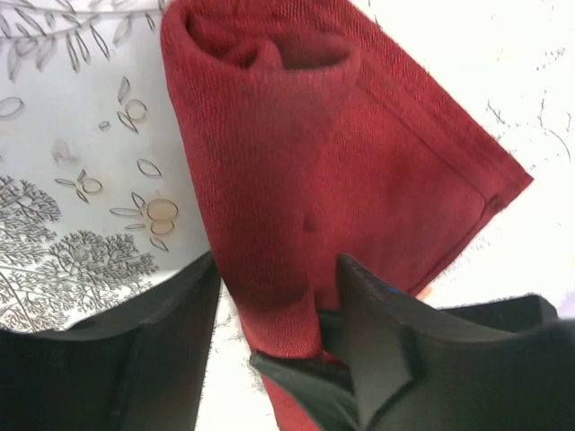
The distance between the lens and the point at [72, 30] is eight centimetres.
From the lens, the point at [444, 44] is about thirteen centimetres away.
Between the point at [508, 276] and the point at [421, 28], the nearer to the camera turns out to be the point at [421, 28].
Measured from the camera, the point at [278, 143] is ten centimetres away.
